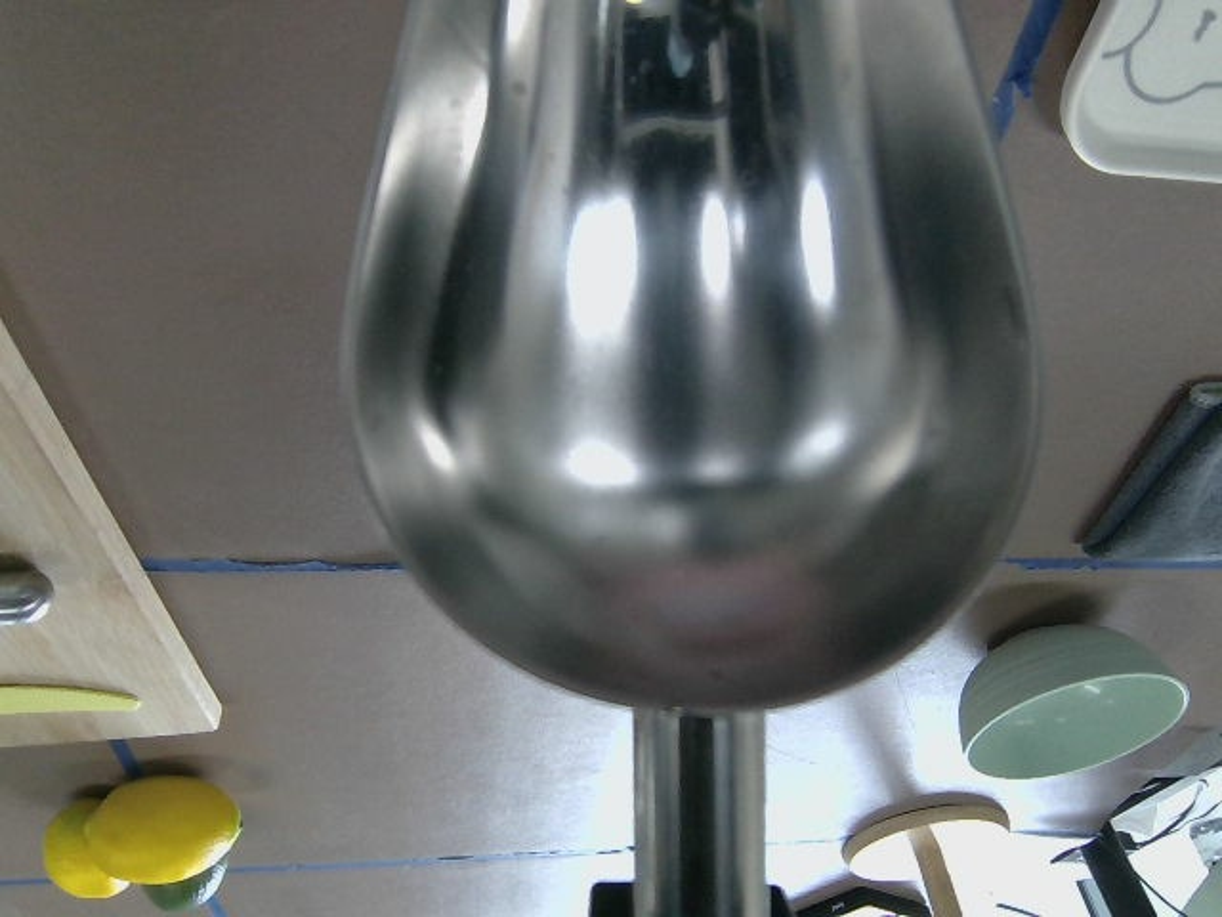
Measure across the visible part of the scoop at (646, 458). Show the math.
Real size: about 10.9 cm
Edges: (361, 458), (1032, 458)
Apparent size = 1032 - 361 = 671 px
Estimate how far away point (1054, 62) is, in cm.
29.3
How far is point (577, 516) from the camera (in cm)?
11.2
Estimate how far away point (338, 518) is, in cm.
41.9
